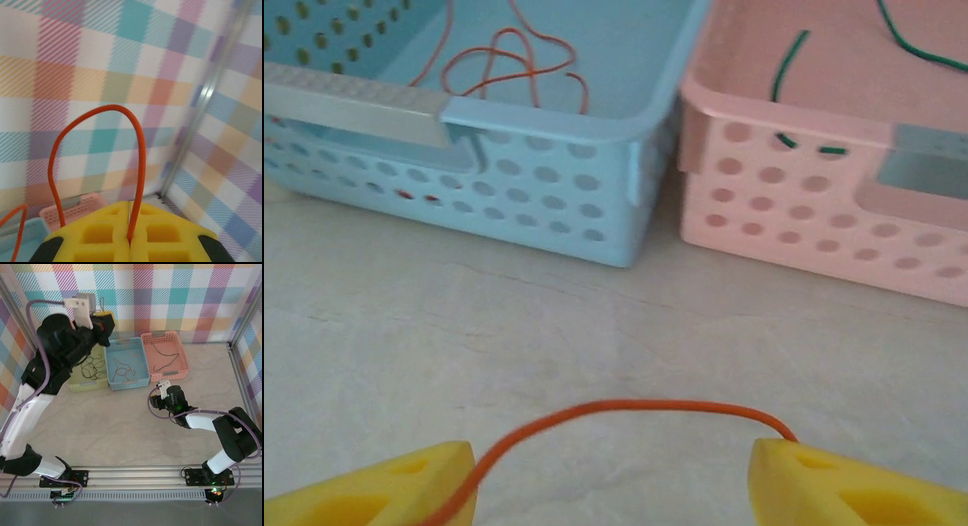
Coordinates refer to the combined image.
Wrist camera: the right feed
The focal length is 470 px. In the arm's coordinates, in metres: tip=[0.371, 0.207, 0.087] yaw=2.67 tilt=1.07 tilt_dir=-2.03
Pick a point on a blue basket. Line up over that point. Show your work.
Blue basket: pixel (537, 192)
Spot straight below the gripper: (614, 523)
Error right in the picture ≈ -0.026 m
Error up in the picture ≈ 0.104 m
Picture right, in the arm's axes = (cos(yaw), sin(yaw)) = (cos(2.67), sin(2.67)) = (-0.891, 0.454)
Picture up, in the arm's axes = (-sin(yaw), cos(yaw)) = (-0.454, -0.891)
Move = error right * picture right + error up * picture up = -0.026 * (-0.891, 0.454) + 0.104 * (-0.454, -0.891) = (-0.024, -0.104) m
Target = tip + move = (0.371, 0.207) + (-0.024, -0.104) = (0.347, 0.103) m
Length of the move = sqrt((-0.024)^2 + (-0.104)^2) = 0.107 m
Lined up already (within 0.02 m)? 0.107 >= 0.02, so no
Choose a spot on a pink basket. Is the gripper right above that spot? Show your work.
Pink basket: pixel (801, 214)
Spot straight below the gripper: (614, 523)
Error right in the picture ≈ 0.071 m
Error up in the picture ≈ 0.097 m
Picture right, in the arm's axes = (cos(yaw), sin(yaw)) = (cos(2.67), sin(2.67)) = (-0.891, 0.454)
Picture up, in the arm's axes = (-sin(yaw), cos(yaw)) = (-0.454, -0.891)
Move = error right * picture right + error up * picture up = 0.071 * (-0.891, 0.454) + 0.097 * (-0.454, -0.891) = (-0.107, -0.054) m
Target = tip + move = (0.371, 0.207) + (-0.107, -0.054) = (0.264, 0.153) m
Length of the move = sqrt((-0.107)^2 + (-0.054)^2) = 0.120 m
Lined up (within 0.02 m)? 0.120 >= 0.02, so no
